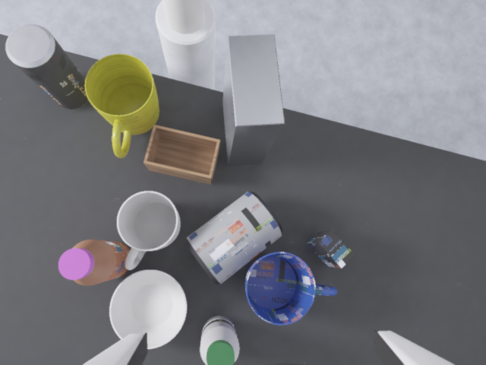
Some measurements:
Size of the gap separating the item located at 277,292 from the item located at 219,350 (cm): 3.4
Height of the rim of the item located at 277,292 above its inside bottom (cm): 7.3
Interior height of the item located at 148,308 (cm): 3.1
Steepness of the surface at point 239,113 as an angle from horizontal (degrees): 1
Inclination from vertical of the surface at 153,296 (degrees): 90
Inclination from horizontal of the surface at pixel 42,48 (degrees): 0
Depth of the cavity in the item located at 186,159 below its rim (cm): 4.4
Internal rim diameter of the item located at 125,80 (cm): 8.0
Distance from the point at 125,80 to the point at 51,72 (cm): 11.2
